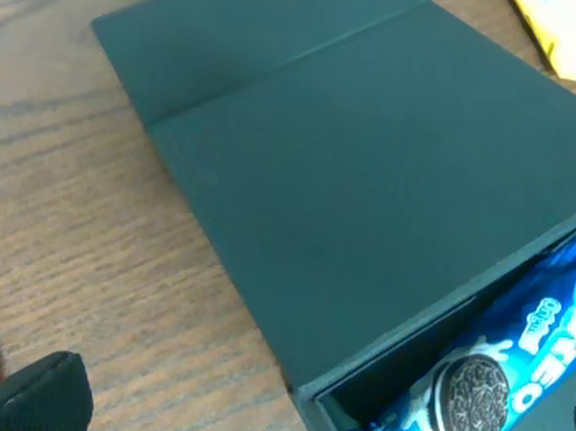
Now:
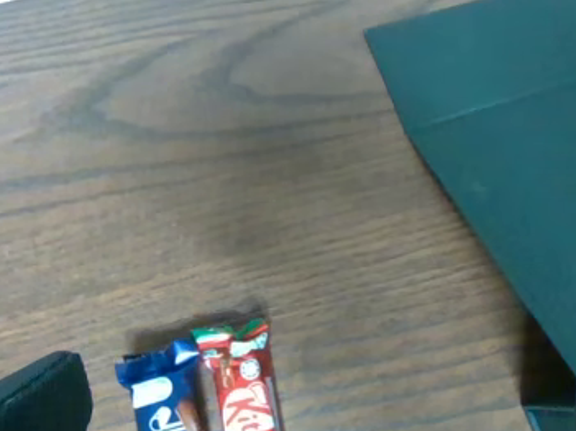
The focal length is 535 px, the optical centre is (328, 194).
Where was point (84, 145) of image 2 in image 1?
out of view
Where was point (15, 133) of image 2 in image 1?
out of view
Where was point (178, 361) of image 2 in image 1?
out of view
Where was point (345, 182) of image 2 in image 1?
[80, 192]
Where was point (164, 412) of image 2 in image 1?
out of view
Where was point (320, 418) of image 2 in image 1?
out of view
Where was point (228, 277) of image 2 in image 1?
out of view
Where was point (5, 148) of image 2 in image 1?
out of view
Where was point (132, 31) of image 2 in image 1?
out of view
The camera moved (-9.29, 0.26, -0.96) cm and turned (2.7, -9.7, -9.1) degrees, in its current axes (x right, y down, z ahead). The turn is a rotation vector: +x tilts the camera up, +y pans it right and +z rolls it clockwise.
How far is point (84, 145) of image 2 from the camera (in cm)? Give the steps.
In image 1: out of view, so can't triangulate
Estimated depth ≈ 31.9 cm
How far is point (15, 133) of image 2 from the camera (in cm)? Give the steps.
In image 1: out of view, so can't triangulate
Estimated depth ≈ 32.1 cm
